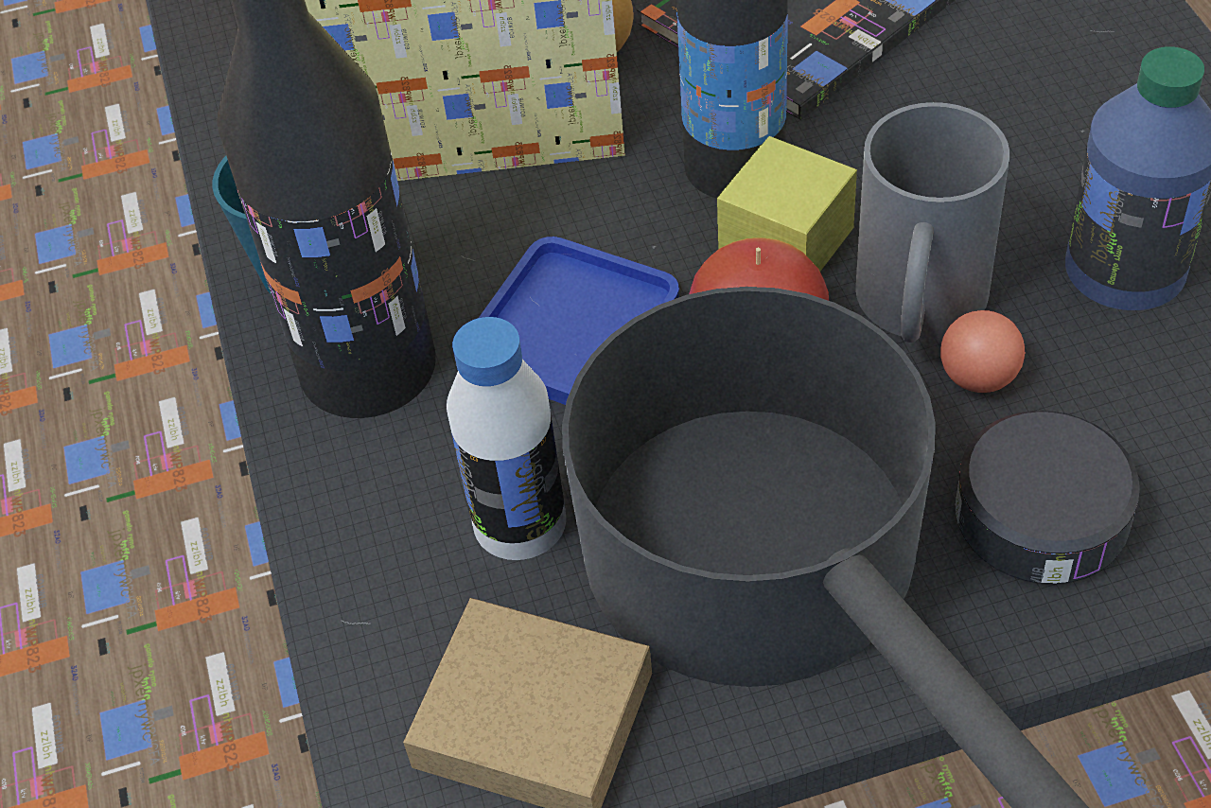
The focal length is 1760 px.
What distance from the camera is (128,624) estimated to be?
1.994 metres

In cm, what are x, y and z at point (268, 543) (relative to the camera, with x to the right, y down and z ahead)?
(-17.2, 7.1, 89.7)

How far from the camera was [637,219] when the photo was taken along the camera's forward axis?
1.023 m

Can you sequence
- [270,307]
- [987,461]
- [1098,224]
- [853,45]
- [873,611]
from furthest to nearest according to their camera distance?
[853,45] → [270,307] → [1098,224] → [987,461] → [873,611]

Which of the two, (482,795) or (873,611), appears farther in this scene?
(482,795)

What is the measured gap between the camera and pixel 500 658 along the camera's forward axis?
814 mm

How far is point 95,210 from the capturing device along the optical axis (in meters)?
2.422

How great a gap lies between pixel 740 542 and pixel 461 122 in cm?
31.6

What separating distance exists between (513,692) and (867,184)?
0.315m

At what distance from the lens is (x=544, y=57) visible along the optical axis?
0.992 m

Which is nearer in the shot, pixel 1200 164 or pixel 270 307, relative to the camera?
pixel 1200 164

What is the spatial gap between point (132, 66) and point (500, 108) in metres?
1.746

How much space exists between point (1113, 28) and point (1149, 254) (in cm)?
23.9

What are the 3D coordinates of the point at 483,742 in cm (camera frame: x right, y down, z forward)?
(-5.4, 15.2, 78.8)

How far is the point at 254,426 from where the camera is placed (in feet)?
3.103

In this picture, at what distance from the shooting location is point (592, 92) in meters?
1.015

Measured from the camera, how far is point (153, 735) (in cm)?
190.2
